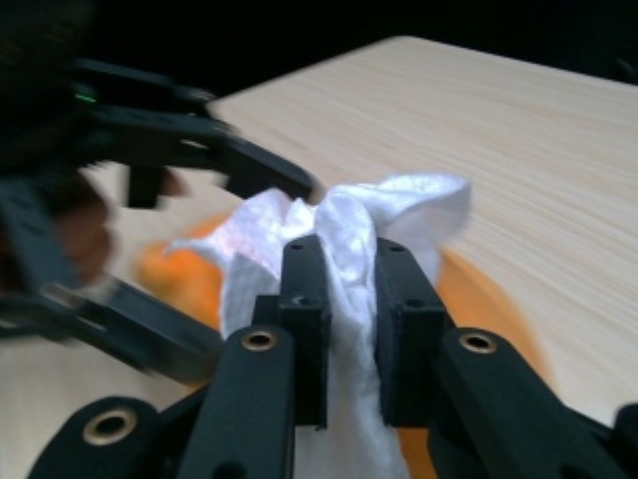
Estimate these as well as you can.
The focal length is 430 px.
Q1. Please report the distance between the lens and the surface at x=337, y=84.
A1. 0.522 m.

Q2. Find the distance between the crumpled white tissue wipe at pixel x=345, y=260 and the camera.
A2. 0.094 m.

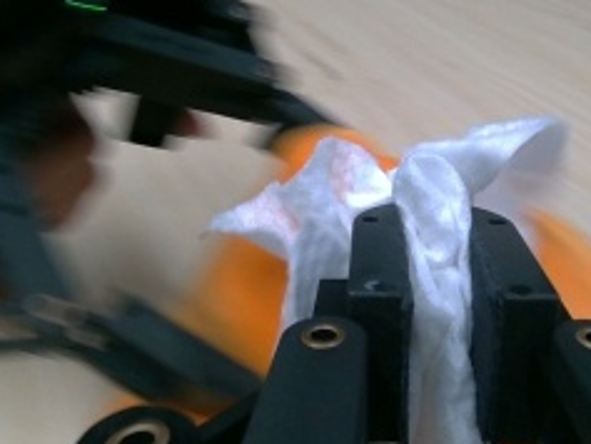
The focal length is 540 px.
Q3. Please report the distance between the lens and the surface at x=31, y=138.
A3. 0.143 m.

Q4. Find the distance between the crumpled white wipe at pixel x=432, y=210 and the camera.
A4. 0.094 m.

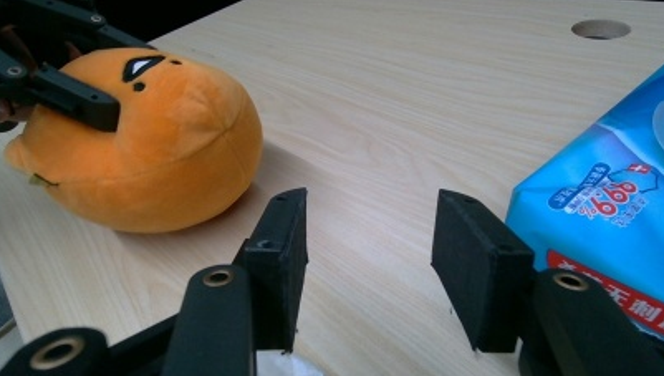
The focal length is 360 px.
Q5. Please report the distance between the lens and the surface at x=335, y=38.
A5. 0.451 m.

Q6. Find the distance between the surface at x=482, y=192 and the camera.
A6. 0.228 m.

